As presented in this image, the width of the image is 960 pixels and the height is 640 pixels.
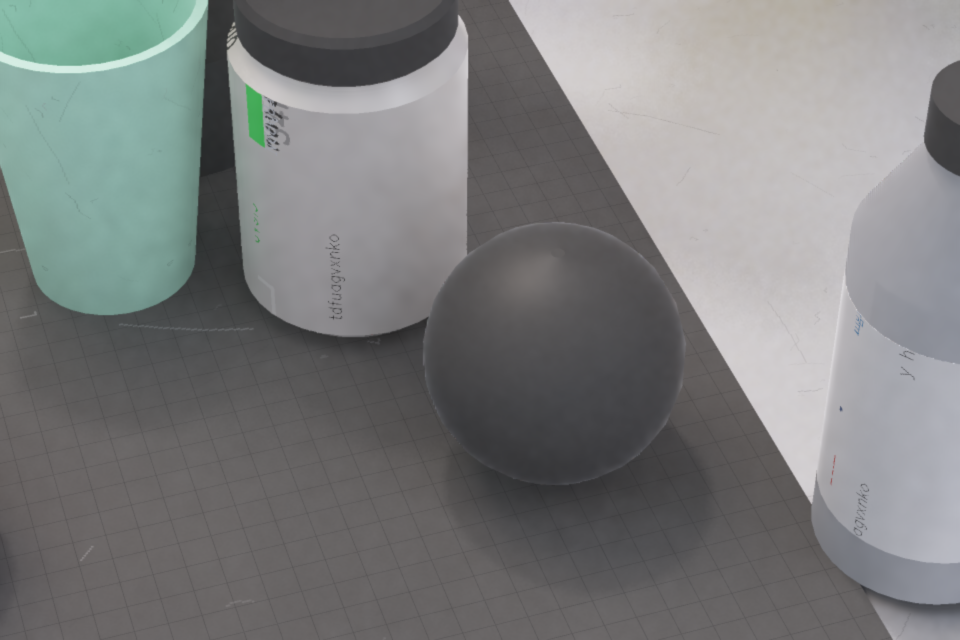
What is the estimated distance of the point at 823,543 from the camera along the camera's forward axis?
0.612 m

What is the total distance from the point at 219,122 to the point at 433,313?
136 mm

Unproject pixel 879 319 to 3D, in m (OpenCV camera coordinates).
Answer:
(0.091, 0.000, 0.553)

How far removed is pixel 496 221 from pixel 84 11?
0.437 feet

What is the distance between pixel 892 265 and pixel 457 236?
15.5cm

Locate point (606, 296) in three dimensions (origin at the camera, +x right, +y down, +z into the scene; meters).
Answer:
(0.031, -0.006, 0.590)

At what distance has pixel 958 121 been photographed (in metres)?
0.524

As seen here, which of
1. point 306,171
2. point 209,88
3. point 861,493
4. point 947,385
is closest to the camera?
point 947,385

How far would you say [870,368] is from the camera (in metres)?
0.563

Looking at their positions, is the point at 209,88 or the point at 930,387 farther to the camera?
the point at 209,88

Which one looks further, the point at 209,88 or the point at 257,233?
the point at 209,88

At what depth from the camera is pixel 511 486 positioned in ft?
2.066

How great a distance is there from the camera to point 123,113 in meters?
0.625

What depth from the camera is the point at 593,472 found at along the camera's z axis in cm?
60.7

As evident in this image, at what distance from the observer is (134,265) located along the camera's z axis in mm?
666

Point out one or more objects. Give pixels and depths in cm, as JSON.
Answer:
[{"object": "ball", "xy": [554, 353], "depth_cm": 58.5}]

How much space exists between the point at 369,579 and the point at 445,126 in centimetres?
12.0

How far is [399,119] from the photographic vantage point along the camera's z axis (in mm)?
619
